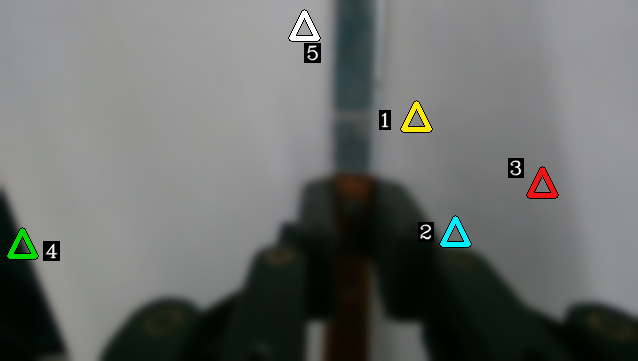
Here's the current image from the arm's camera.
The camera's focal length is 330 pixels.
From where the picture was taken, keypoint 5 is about 9.7 centimetres away.
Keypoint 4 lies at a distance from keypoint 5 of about 11.3 centimetres.
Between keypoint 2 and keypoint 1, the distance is 3.8 centimetres.
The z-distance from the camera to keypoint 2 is 10.4 centimetres.
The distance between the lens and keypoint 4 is 10.4 centimetres.
